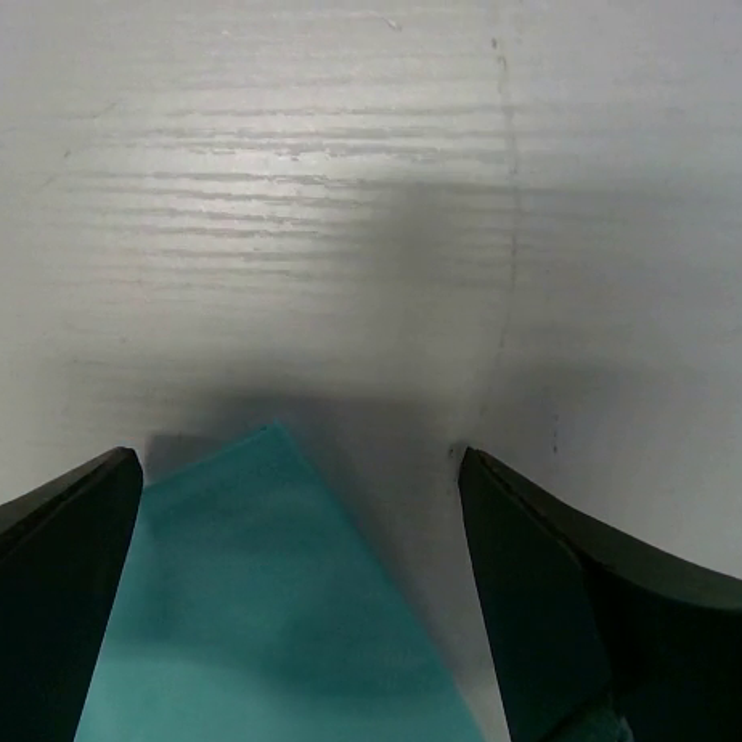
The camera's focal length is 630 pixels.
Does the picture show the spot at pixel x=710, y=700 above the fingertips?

No.

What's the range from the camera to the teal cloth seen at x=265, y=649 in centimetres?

17.0 centimetres.

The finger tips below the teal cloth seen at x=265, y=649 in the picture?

No.

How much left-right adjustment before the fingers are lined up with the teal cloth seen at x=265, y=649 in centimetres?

Left by 1.0 centimetres.

